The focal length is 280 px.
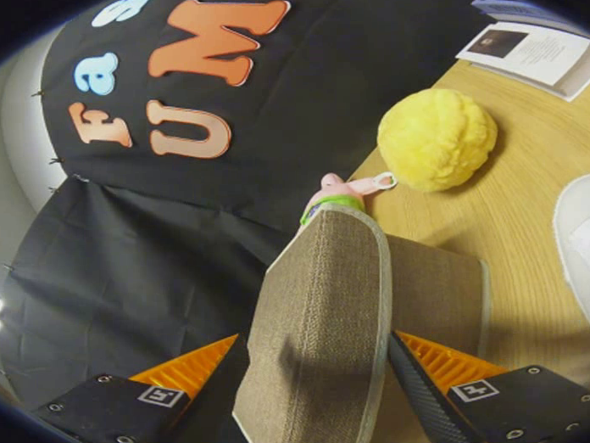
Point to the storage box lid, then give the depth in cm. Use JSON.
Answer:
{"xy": [318, 308], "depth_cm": 12.6}

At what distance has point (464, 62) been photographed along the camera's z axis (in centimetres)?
33.9

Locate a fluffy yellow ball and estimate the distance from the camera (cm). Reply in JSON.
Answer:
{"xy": [436, 138], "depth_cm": 24.6}

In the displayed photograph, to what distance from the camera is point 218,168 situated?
918 mm

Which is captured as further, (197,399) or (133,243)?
(133,243)

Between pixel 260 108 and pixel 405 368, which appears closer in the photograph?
pixel 405 368

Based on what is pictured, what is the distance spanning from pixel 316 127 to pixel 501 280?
65.6 cm

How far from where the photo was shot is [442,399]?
0.208ft

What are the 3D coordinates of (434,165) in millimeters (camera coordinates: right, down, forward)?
(144, -70, 261)

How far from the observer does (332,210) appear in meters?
0.157

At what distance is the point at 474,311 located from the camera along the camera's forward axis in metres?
0.173

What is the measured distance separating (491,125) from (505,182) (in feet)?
0.251

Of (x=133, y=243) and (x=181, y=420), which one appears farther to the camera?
(x=133, y=243)

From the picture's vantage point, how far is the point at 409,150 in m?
0.272

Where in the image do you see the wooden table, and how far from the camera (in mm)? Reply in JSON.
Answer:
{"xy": [530, 181], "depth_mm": 176}

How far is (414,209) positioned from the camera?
36.2 centimetres

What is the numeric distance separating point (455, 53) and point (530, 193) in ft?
1.616

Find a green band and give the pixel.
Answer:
[348,201]

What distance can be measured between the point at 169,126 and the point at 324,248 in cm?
83.3

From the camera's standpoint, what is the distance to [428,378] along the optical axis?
8.0cm

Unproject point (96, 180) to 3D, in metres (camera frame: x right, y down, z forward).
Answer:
(-0.910, -0.234, 1.021)
